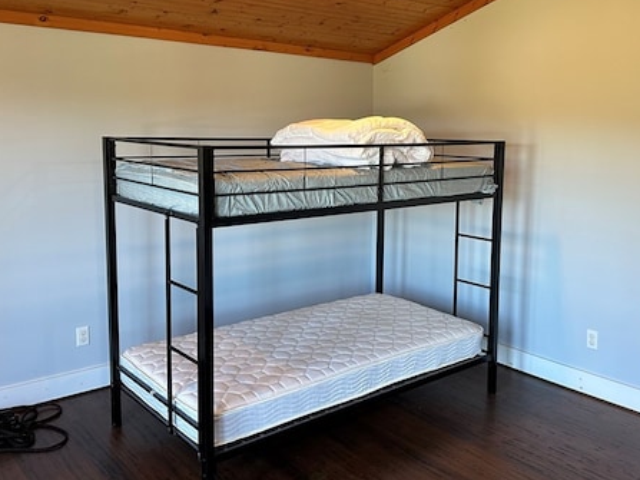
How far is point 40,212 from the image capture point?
341 cm

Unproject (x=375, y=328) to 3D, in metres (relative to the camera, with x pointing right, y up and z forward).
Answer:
(0.31, -0.49, 3.44)

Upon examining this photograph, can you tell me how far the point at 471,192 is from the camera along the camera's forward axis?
3.43 meters

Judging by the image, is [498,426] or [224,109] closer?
[498,426]

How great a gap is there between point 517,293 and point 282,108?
2.01 m

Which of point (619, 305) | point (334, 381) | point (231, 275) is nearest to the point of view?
point (334, 381)

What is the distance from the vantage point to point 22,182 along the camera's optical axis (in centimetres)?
333

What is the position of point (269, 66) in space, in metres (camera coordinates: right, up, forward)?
(-0.34, 1.17, 4.15)

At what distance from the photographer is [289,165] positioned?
9.87ft

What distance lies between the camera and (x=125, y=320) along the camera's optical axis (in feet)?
12.4

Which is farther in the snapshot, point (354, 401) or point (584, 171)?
point (584, 171)

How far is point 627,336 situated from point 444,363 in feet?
3.51

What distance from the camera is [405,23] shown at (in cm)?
417

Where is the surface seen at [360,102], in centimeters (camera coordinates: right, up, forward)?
(31, 106, 472)

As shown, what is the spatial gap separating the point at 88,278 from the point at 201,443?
58.9 inches

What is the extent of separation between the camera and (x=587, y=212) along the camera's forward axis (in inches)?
139

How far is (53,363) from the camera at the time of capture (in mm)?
3600

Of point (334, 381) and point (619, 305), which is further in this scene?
point (619, 305)

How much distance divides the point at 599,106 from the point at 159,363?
269cm

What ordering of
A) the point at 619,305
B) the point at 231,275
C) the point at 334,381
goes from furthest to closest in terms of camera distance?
the point at 231,275 > the point at 619,305 > the point at 334,381

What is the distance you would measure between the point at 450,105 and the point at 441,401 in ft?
6.46

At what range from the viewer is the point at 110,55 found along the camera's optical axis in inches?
137

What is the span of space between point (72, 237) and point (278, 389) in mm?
1581
